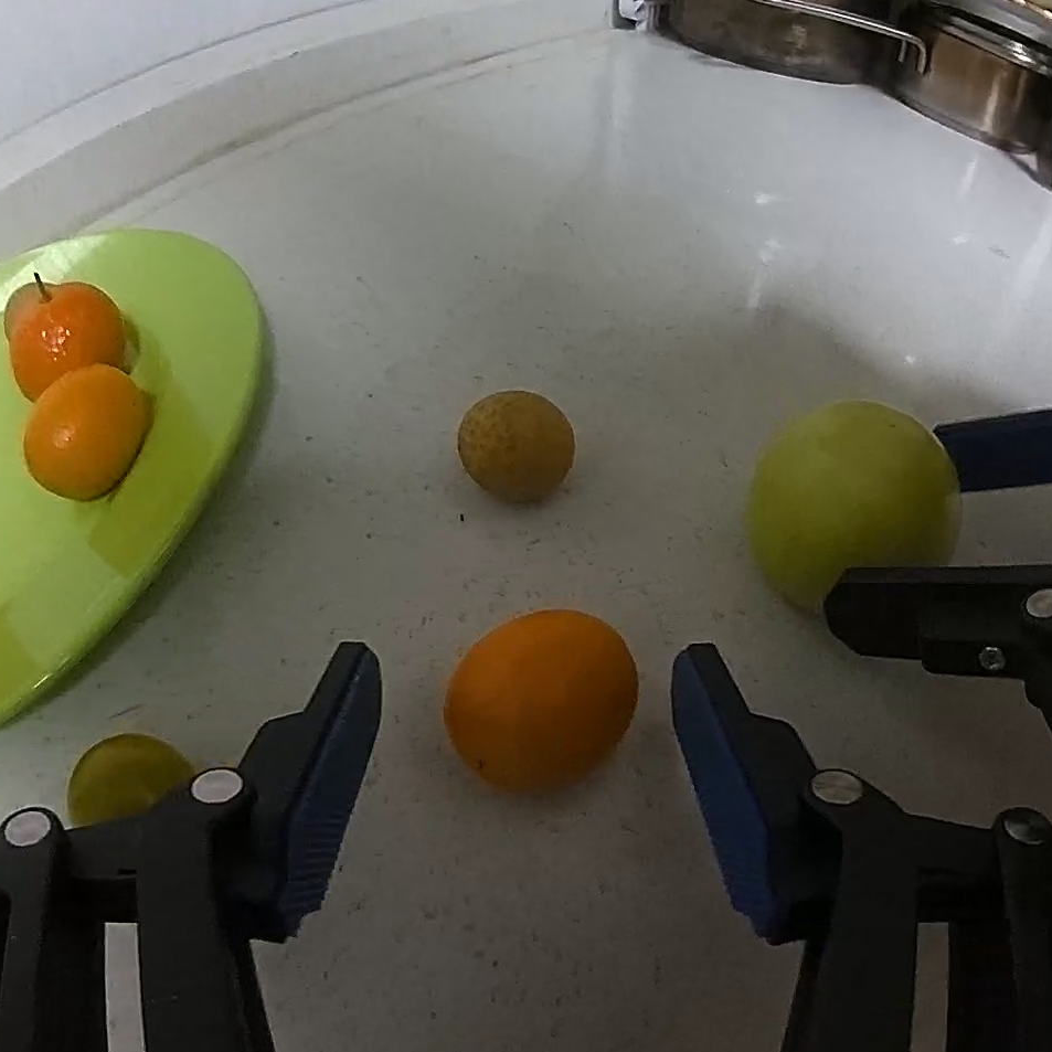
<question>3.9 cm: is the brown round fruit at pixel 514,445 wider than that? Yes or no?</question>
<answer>No</answer>
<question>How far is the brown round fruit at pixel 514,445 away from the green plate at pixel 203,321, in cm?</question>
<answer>Approx. 11.3 cm</answer>
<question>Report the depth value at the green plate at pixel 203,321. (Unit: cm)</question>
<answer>Approx. 19.1 cm</answer>
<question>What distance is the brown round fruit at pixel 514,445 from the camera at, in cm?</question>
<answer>Approx. 15.4 cm</answer>
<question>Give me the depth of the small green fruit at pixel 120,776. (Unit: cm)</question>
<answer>Approx. 9.7 cm</answer>
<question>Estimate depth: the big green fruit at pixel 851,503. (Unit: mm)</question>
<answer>Approx. 121 mm</answer>
